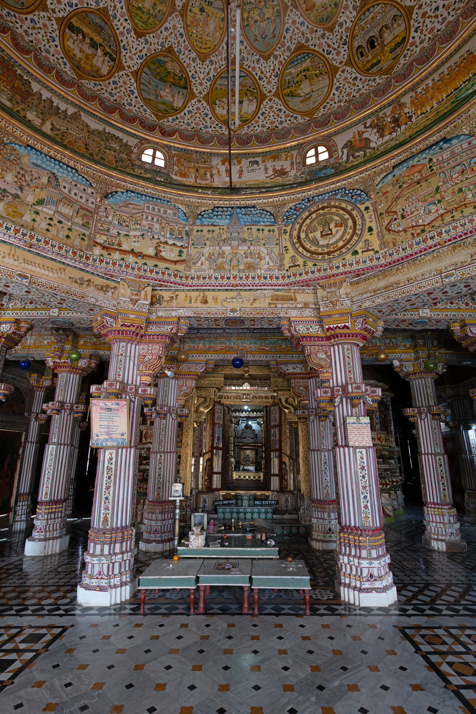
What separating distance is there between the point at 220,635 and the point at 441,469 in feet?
26.6

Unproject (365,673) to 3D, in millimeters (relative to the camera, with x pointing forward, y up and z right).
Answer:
(4445, -3977, 1600)

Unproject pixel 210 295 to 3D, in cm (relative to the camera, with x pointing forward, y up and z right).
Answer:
(779, 135, -61)

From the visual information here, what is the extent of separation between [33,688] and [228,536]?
4622 millimetres

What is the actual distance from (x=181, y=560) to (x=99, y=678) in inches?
91.9

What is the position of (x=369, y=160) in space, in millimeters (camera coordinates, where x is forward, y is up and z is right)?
(7328, 4078, 2716)

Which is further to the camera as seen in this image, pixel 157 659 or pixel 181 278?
pixel 181 278

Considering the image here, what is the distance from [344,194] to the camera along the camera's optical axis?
25.2 ft

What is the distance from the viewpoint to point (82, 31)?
672 centimetres

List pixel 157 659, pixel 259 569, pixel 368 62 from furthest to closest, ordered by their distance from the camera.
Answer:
pixel 368 62, pixel 259 569, pixel 157 659

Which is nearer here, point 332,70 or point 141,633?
point 141,633

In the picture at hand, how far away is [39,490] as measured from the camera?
32.5ft

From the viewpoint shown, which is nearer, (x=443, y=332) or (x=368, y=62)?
(x=368, y=62)

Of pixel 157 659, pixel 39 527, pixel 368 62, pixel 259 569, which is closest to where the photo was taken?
pixel 157 659

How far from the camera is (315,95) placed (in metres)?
7.75

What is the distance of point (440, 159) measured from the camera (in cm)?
649

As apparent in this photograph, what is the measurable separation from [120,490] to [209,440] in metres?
7.61

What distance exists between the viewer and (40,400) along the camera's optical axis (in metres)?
13.6

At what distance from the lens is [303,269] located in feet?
25.4

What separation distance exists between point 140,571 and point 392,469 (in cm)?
1191

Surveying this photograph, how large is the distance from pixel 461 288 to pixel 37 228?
7.88m

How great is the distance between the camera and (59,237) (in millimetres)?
6801

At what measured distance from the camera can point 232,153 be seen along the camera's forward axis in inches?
332
